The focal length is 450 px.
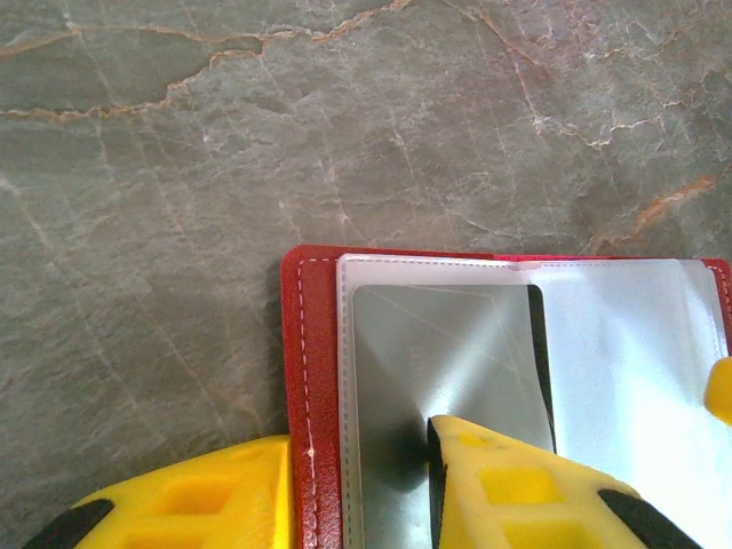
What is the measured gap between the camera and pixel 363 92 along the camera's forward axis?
111 mm

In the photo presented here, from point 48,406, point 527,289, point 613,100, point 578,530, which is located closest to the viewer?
point 578,530

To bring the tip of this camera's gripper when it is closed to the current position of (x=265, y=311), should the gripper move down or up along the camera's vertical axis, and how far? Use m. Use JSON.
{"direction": "up", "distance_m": 0.027}

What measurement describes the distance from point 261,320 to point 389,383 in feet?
0.097

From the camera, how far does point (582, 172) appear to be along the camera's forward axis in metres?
0.141

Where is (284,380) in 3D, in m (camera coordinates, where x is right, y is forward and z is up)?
(-0.016, 0.093, -0.022)

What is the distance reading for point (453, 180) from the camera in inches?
4.70

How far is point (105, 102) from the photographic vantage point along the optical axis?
0.284 feet

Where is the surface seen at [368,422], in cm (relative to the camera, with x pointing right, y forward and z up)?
(0.2, 9.0, -3.0)

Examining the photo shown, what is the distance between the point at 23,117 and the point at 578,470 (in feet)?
0.364

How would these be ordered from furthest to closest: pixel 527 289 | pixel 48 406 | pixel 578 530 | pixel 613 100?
1. pixel 613 100
2. pixel 527 289
3. pixel 48 406
4. pixel 578 530

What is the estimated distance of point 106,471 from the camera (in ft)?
0.257

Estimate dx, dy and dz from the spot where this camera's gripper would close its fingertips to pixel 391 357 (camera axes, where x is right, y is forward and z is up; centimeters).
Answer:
(0.5, 0.0, 1.8)

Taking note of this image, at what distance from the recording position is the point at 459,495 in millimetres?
61

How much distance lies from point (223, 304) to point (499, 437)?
5.8 centimetres

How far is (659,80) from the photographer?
0.546ft

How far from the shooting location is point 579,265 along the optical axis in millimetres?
123

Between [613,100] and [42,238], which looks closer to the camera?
[42,238]

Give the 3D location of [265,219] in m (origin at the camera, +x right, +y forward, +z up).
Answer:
(-0.020, 0.097, 0.012)

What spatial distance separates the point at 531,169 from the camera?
0.132m

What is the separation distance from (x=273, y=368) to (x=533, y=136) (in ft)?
0.333

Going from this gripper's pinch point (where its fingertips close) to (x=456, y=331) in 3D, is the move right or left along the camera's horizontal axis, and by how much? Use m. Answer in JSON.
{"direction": "right", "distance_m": 0.021}

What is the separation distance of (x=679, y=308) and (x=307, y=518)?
12.9 cm

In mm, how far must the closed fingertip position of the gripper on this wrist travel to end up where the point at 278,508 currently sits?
28

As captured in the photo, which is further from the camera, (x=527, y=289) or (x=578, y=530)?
(x=527, y=289)

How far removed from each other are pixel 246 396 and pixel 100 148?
0.183 feet

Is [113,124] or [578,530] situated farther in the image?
[113,124]
